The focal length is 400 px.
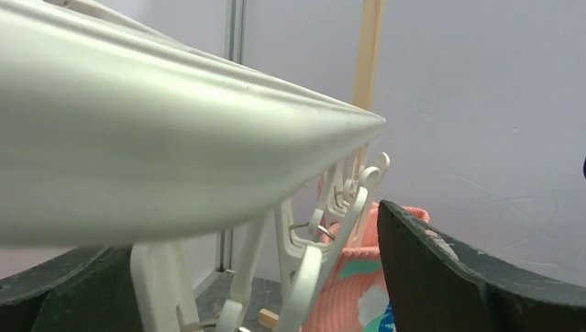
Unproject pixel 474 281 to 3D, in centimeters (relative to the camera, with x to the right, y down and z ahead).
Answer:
(3.5, 2.3, 7.9)

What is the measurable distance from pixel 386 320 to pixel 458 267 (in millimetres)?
177

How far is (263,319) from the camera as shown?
27.05 inches

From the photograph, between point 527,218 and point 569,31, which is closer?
point 569,31

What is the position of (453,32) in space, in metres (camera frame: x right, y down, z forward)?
(0.275, -0.230, 0.686)

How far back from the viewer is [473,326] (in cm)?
7.7

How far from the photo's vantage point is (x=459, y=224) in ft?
2.461

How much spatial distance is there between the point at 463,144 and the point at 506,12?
8.95 inches

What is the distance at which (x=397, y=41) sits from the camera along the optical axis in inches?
28.14

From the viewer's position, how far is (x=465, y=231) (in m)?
0.750

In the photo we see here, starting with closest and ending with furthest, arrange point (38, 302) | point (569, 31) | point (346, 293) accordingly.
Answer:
point (38, 302) → point (346, 293) → point (569, 31)

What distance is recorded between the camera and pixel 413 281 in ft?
0.360

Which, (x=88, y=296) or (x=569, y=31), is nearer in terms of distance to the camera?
(x=88, y=296)

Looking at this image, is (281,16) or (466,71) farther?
(281,16)

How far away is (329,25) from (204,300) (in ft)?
1.865

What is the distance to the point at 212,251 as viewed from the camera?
2.821 feet

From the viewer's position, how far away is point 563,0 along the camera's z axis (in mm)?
632

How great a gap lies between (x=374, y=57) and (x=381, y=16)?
0.050 m

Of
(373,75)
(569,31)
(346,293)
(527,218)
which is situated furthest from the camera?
(527,218)

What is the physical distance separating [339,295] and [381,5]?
0.406m

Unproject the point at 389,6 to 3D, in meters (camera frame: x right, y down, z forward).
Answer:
(0.171, -0.284, 0.708)

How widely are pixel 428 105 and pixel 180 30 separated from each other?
45.1 cm

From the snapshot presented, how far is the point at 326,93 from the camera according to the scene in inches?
30.28
